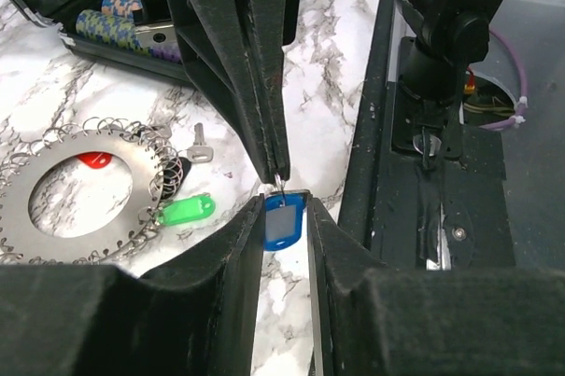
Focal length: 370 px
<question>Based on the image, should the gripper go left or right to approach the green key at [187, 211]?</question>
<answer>left</answer>
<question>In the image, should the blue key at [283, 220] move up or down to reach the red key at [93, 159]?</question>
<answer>up</answer>
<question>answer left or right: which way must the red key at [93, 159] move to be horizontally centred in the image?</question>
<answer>right</answer>
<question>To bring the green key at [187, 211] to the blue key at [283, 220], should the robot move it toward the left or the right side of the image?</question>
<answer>right</answer>
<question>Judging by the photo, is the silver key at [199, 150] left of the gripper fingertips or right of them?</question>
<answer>left</answer>
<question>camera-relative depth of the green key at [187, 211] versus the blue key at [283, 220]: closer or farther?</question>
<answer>farther</answer>
